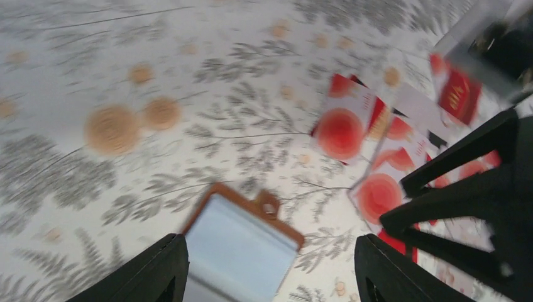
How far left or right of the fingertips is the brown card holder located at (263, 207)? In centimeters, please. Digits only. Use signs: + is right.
-0.7

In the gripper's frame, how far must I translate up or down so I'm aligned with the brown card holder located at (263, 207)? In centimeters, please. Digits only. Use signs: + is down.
8.6

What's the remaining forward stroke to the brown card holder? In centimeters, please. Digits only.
13.7

